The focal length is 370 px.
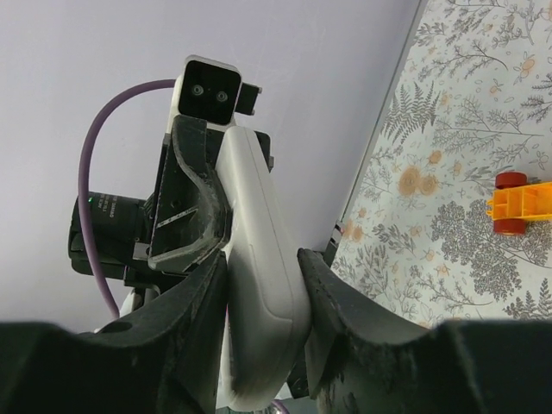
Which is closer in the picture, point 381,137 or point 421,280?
point 421,280

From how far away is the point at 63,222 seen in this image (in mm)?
659

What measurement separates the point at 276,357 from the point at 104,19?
2.056 ft

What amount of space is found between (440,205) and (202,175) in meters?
0.392

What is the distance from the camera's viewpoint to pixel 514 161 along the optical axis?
40.6cm

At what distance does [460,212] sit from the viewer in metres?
0.461

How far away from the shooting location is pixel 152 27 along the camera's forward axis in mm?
588

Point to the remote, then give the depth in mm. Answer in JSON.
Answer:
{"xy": [263, 276], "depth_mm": 113}

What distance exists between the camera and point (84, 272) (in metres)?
0.307

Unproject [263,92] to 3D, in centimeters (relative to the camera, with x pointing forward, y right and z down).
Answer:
(67.1, -2.3, -20.5)

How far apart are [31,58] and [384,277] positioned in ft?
2.083

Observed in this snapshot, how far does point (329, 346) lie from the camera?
78 mm

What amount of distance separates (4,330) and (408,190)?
0.567 metres

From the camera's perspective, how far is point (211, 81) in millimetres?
264

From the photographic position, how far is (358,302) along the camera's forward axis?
3.56 inches

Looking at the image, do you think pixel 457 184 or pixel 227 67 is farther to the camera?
pixel 457 184

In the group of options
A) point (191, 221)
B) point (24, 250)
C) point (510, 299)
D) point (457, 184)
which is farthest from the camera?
point (24, 250)

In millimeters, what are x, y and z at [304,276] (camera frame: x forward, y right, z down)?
(115, 9, 21)
